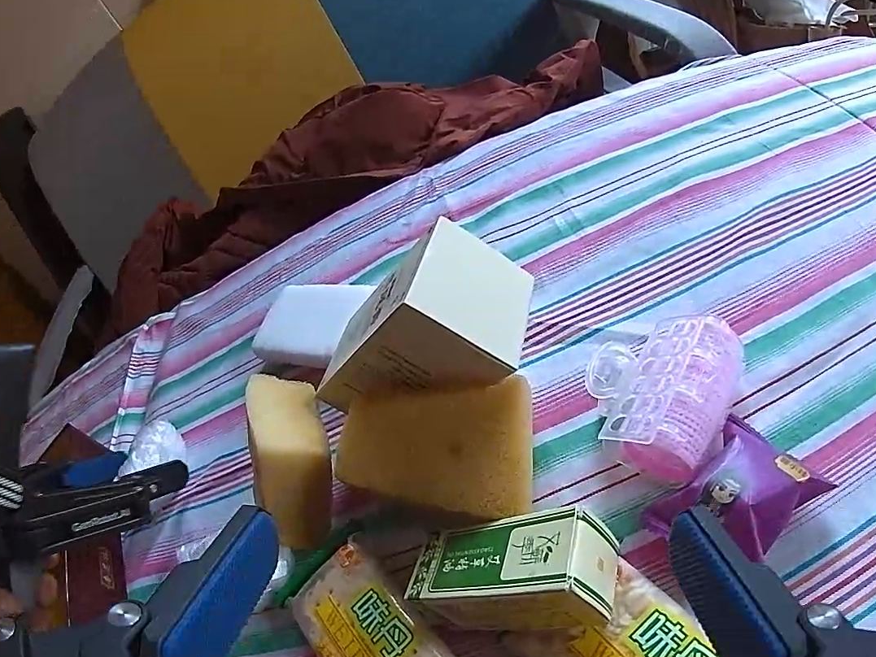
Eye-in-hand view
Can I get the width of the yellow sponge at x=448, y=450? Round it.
roughly 0.05 meters
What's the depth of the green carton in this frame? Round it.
roughly 0.14 meters
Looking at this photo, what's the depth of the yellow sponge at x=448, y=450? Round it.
roughly 0.19 meters
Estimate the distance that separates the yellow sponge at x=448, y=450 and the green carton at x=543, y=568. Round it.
roughly 0.06 meters
